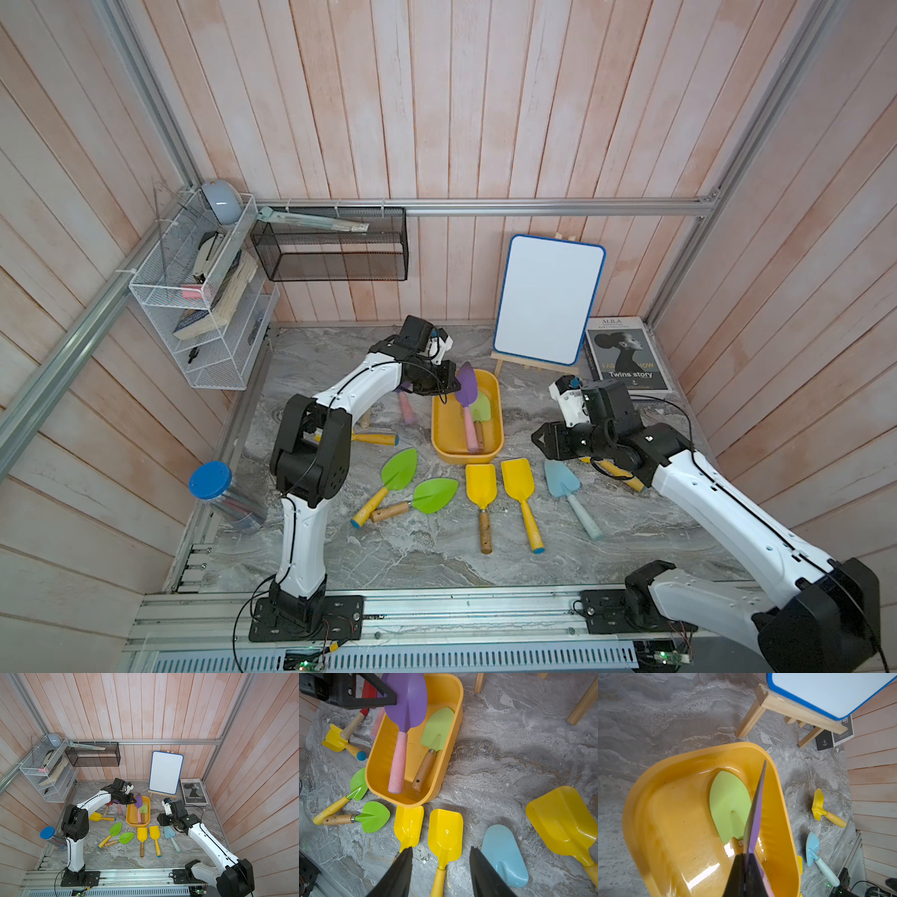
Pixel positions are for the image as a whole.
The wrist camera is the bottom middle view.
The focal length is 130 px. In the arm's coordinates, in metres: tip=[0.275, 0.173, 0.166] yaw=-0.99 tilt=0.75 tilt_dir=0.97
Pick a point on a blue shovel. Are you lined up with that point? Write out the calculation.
Blue shovel: pixel (502, 853)
Spot straight below the gripper: (470, 830)
Error right in the picture ≈ 0.053 m
Error up in the picture ≈ -0.031 m
Picture right, in the arm's axes = (cos(yaw), sin(yaw)) = (cos(-0.99), sin(-0.99)) = (0.549, -0.836)
Picture up, in the arm's axes = (-sin(yaw), cos(yaw)) = (0.836, 0.549)
Move = error right × picture right + error up × picture up = 0.053 × (0.549, -0.836) + (-0.031) × (0.836, 0.549) = (0.003, -0.061) m
New position = tip + move = (0.275, 0.173) + (0.003, -0.061) = (0.278, 0.112) m
Length of the move = √(0.003² + (-0.061)²) = 0.061 m
Lined up (within 0.02 m)? 0.061 ≥ 0.02, so no
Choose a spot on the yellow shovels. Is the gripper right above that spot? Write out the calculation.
Yellow shovels: pixel (445, 833)
Spot straight below the gripper: (470, 830)
Error right in the picture ≈ -0.047 m
Error up in the picture ≈ -0.008 m
Picture right, in the arm's axes = (cos(yaw), sin(yaw)) = (cos(-0.99), sin(-0.99)) = (0.549, -0.836)
Picture up, in the arm's axes = (-sin(yaw), cos(yaw)) = (0.836, 0.549)
Move = error right × picture right + error up × picture up = -0.047 × (0.549, -0.836) + (-0.008) × (0.836, 0.549) = (-0.032, 0.035) m
New position = tip + move = (0.275, 0.173) + (-0.032, 0.035) = (0.243, 0.208) m
Length of the move = √((-0.032)² + 0.035²) = 0.047 m
Lined up (within 0.02 m)? 0.047 ≥ 0.02, so no
